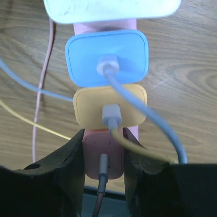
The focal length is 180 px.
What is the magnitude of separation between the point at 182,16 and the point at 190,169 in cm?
14.9

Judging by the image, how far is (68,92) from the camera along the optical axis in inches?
7.27

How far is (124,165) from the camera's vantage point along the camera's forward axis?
0.291 feet

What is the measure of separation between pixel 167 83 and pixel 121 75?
0.09 m

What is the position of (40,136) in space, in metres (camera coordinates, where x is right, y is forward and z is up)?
(-0.082, 0.215, -0.033)

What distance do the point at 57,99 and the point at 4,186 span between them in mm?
159

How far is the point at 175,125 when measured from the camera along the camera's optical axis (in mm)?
198

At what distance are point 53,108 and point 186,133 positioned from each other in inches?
5.97

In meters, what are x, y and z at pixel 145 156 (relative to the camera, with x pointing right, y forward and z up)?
(0.018, 0.087, -0.023)

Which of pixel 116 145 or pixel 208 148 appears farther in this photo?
pixel 208 148

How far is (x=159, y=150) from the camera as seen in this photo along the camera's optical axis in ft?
0.71

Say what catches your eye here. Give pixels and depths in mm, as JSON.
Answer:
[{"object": "yellow plug", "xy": [110, 106], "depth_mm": 107}, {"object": "blue plug", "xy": [107, 52], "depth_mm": 96}, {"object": "salmon plug", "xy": [102, 146], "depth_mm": 116}]

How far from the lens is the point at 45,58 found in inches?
6.62

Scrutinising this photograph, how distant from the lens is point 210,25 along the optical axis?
148mm

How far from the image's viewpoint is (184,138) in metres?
0.21

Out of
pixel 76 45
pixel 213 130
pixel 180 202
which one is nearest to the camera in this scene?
pixel 180 202

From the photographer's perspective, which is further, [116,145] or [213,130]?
[213,130]

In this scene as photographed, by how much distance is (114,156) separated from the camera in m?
0.12
